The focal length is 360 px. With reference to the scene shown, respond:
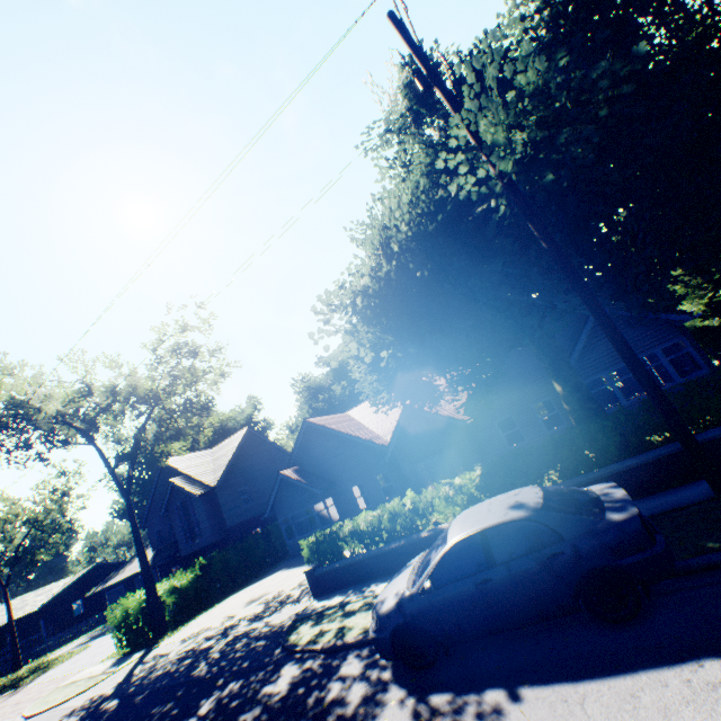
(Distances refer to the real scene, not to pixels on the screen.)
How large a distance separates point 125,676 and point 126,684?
1426 mm

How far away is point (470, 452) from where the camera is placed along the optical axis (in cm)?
1853

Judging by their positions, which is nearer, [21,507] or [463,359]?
[463,359]

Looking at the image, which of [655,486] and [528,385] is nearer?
[655,486]

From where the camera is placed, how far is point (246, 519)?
1172 inches

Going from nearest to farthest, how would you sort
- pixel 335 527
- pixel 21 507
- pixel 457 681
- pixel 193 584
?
pixel 457 681, pixel 335 527, pixel 193 584, pixel 21 507

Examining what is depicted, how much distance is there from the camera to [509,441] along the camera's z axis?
91.7ft

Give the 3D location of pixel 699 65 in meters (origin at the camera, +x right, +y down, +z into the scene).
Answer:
(7.43, -6.47, 7.91)

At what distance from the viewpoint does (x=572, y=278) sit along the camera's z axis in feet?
20.8

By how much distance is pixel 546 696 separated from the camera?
4.14 meters

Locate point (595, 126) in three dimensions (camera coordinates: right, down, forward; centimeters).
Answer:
(389, -387, 596)

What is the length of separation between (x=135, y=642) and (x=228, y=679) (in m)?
13.3

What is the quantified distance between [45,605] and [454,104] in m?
61.3

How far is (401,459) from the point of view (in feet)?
66.6

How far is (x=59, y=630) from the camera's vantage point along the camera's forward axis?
4081 centimetres

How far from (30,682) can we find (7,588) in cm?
1785

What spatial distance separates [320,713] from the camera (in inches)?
229

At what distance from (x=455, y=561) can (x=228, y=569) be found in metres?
23.0

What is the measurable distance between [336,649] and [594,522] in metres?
6.07

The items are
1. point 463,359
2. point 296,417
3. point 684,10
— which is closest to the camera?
point 684,10

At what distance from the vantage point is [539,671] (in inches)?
180

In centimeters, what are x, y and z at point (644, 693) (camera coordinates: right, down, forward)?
(288, 337, 365)

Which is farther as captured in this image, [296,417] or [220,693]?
[296,417]
